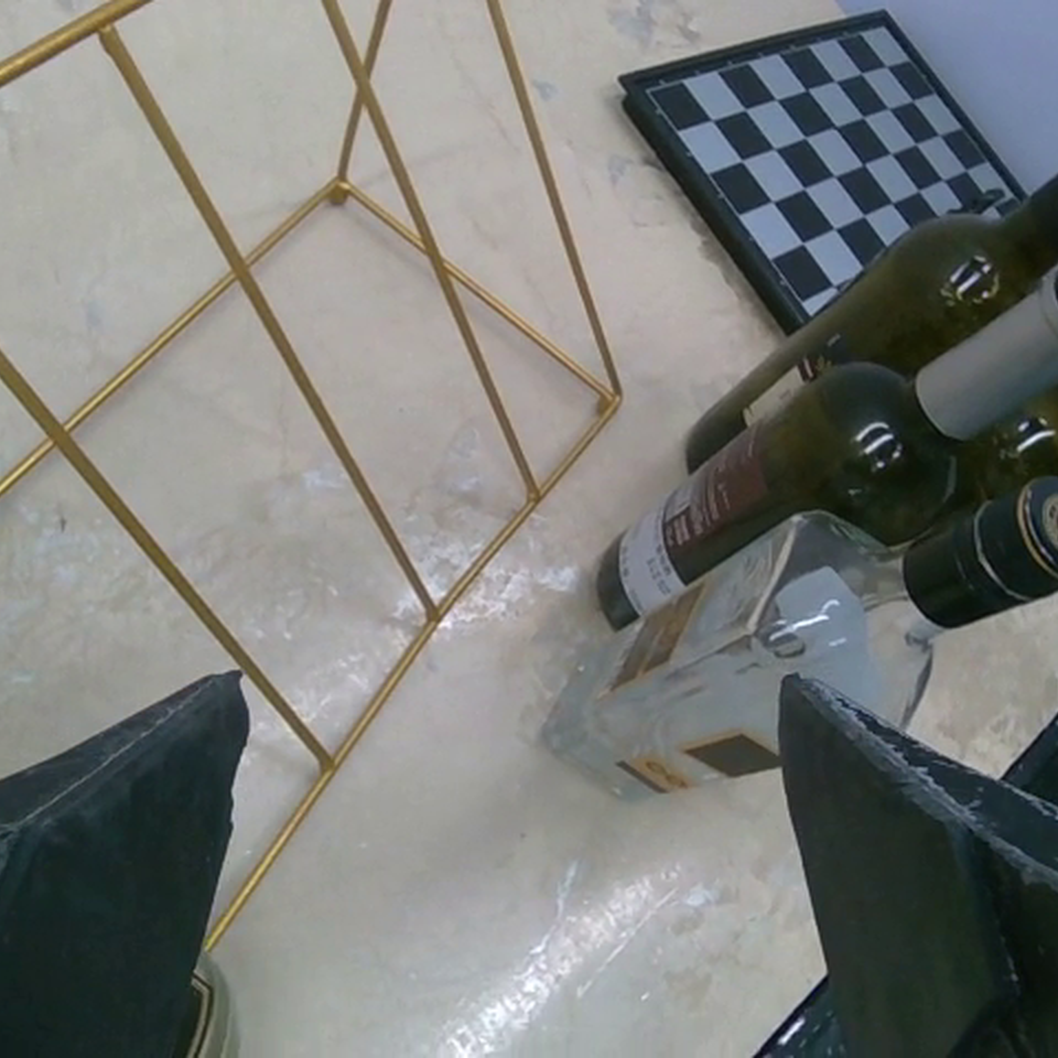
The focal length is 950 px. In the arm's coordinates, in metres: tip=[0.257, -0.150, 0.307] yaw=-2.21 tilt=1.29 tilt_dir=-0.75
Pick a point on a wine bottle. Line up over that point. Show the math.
Wine bottle: pixel (847, 452)
Spot straight below the gripper: (284, 868)
Error right in the image ≈ 0.155 m
Error up in the image ≈ 0.128 m
Image right, in the arm's axes = (cos(yaw), sin(yaw)) = (cos(-2.21), sin(-2.21)) = (-0.597, -0.803)
Image up, in the arm's axes = (-sin(yaw), cos(yaw)) = (0.803, -0.597)
Move = error right × image right + error up × image up = 0.155 × (-0.597, -0.803) + 0.128 × (0.803, -0.597) = (0.010, -0.201) m
Goal = tip + move = (0.257, -0.150) + (0.010, -0.201) = (0.267, -0.351) m
Distance to move = √(0.010² + (-0.201)²) = 0.201 m
Lined up before the move (within 0.02 m)? 0.201 ≥ 0.02, so no
